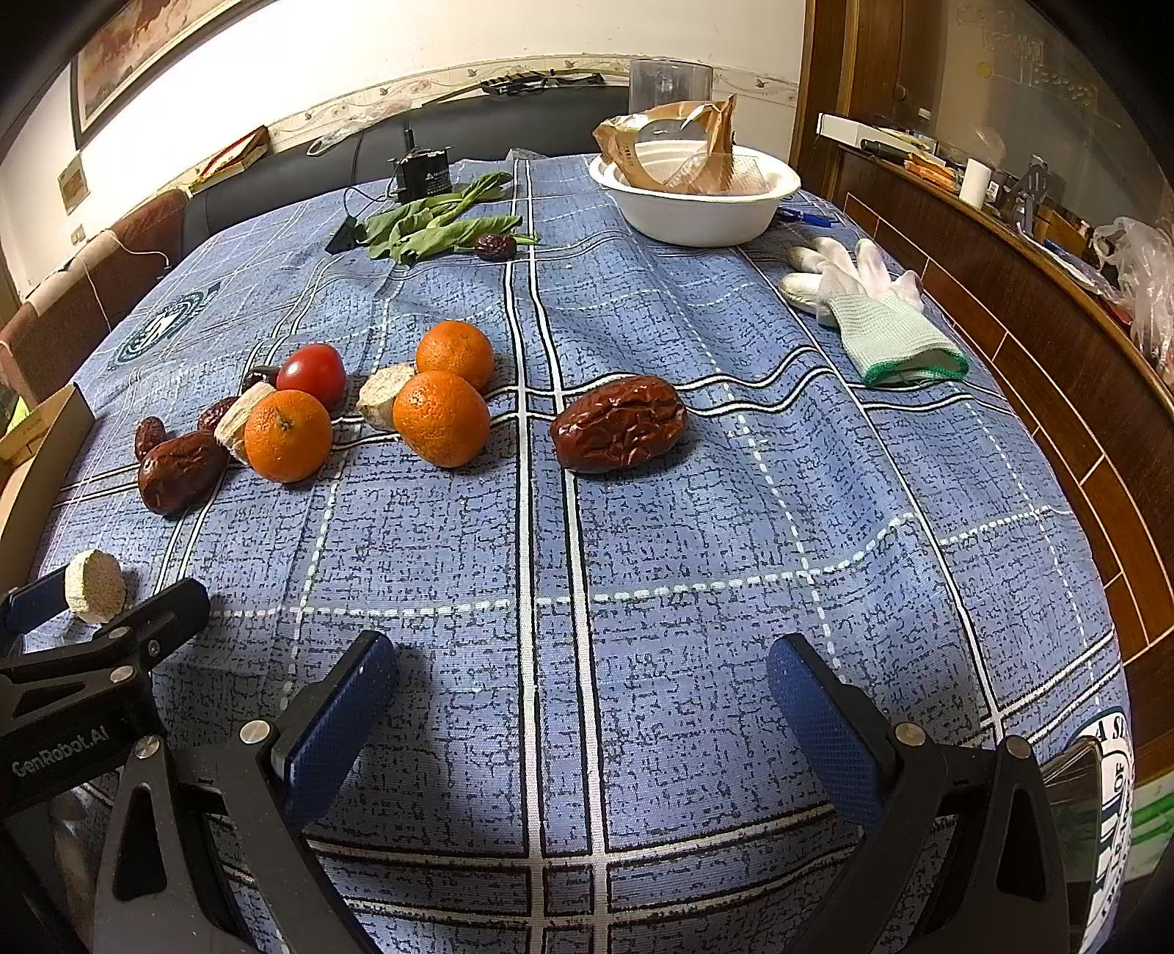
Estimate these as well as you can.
> Is the gripper opening of 1.1 centimeters wide enough to fit around the wrinkled date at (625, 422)? (yes/no)
no
> What displacement of the white bowl at (679, 220), in camera-frame left/right, up/down and forward/back, would make it coincide with the tomato at (315, 369)? (Unit: cm) A rough figure will do.
17 centimeters to the left, then 12 centimeters down, then 8 centimeters back
> Destination is the blue checked cloth at (585, 770). Moving the tomato at (315, 369) there: closer to the camera or farther from the camera?
closer
> Would a robot that picked up the wrinkled date and carried it to the white bowl at (679, 220) need to move it farther from the camera or closer to the camera?
farther
